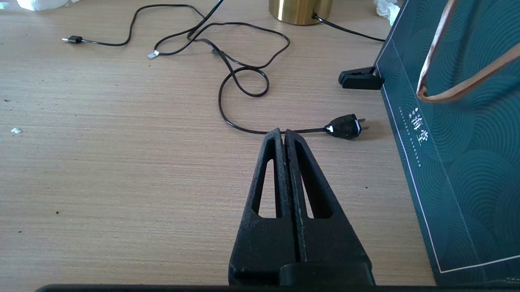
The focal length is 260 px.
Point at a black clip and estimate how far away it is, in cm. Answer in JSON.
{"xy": [356, 79], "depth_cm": 42.3}
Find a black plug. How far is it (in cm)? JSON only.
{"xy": [343, 128], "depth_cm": 36.7}
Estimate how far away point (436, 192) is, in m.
0.288
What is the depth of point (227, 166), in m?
0.337
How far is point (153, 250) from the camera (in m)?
0.275
